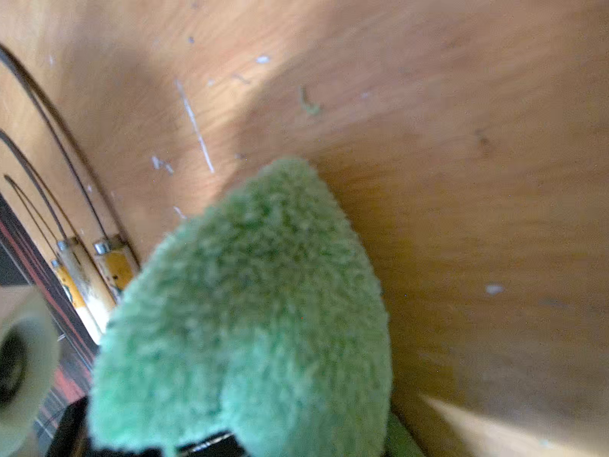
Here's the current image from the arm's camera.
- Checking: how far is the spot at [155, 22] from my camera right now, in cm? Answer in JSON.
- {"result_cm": 8.6}
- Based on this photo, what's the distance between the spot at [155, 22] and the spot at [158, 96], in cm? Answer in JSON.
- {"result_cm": 2.4}
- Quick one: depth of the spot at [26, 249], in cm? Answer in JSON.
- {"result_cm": 61.4}
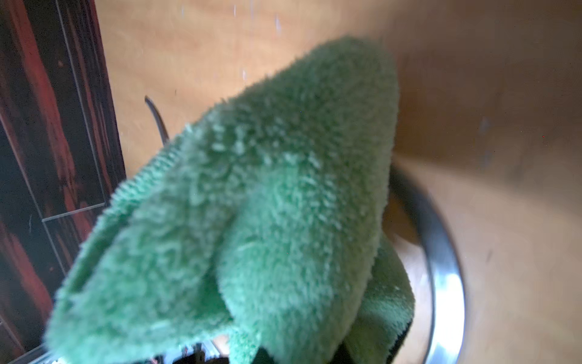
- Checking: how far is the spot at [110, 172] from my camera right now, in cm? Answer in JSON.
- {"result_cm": 55.6}
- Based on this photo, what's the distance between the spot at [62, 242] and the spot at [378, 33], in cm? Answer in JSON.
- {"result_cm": 80.7}
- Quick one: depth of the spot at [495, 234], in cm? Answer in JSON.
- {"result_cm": 10.3}
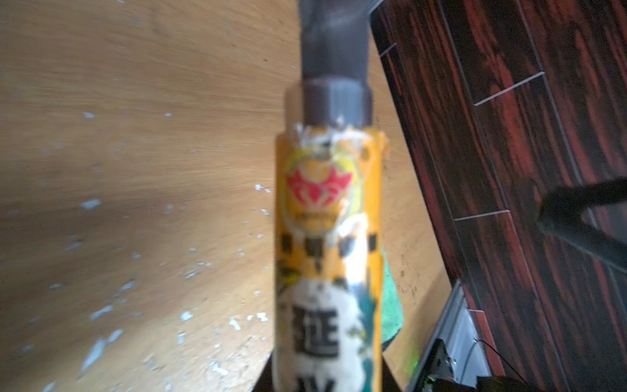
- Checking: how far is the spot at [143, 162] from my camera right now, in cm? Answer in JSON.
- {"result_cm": 16.2}
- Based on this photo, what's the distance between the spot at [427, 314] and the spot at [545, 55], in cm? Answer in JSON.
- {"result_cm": 50.0}
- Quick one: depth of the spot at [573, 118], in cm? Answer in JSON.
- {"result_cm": 39.4}
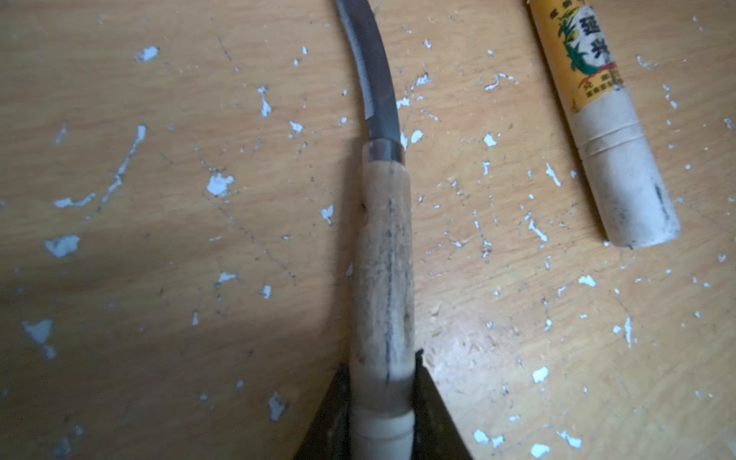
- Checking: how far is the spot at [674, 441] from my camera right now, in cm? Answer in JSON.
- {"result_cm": 12.9}
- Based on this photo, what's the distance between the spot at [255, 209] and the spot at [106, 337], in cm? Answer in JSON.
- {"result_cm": 6.0}
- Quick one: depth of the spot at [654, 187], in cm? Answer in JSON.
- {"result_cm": 11.1}
